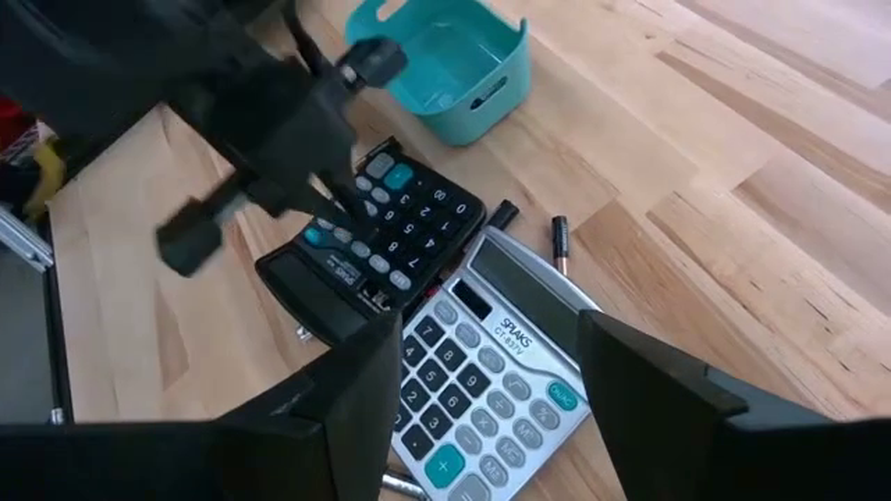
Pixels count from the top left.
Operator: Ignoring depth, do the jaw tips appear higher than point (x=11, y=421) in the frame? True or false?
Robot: true
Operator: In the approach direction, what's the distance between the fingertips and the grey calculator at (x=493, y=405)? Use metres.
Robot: 0.112 metres
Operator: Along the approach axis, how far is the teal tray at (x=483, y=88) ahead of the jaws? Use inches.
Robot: 9.1 inches
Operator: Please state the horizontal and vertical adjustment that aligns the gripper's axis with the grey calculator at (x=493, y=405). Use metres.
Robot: right by 0.012 metres and down by 0.114 metres
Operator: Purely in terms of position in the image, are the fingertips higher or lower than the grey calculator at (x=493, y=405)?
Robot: higher
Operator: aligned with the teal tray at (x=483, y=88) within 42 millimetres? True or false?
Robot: false
